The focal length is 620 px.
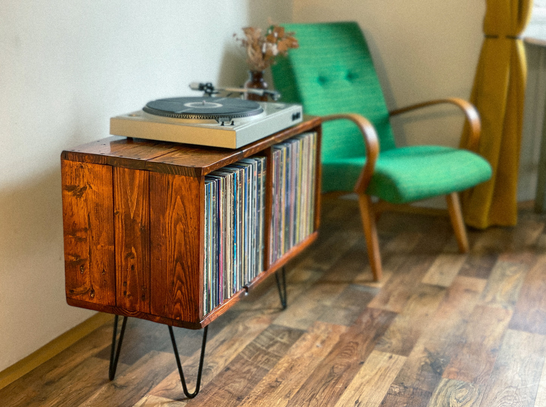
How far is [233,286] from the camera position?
1.59m

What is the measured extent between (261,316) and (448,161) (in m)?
0.94

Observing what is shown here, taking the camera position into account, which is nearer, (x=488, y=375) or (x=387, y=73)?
(x=488, y=375)

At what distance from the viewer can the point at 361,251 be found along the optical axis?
2.60 m

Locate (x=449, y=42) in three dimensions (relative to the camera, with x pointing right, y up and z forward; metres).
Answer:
(0.82, 0.74, 2.86)

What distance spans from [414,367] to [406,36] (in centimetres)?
173

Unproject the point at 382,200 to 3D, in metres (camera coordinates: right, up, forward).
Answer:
(0.45, 0.01, 2.52)

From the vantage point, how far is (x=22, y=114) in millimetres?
1558

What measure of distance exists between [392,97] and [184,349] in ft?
5.70

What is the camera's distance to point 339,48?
2.71m

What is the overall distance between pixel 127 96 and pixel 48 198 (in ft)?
1.41

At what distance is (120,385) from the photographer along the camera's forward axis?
63.7 inches

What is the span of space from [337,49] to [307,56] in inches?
7.8

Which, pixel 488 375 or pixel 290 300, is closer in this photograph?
pixel 488 375

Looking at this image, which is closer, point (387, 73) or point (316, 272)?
point (316, 272)

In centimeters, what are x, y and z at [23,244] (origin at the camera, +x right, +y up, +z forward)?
(-65, -11, 162)

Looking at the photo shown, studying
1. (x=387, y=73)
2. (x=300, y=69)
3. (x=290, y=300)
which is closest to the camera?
(x=290, y=300)

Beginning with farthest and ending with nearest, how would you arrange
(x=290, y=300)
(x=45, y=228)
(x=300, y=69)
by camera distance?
(x=300, y=69)
(x=290, y=300)
(x=45, y=228)

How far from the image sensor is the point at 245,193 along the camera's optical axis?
158cm

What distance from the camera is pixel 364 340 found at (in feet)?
6.16

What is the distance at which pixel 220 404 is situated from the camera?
154 centimetres

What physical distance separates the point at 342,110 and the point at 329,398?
1.41 meters

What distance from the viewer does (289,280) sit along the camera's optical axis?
2312 mm
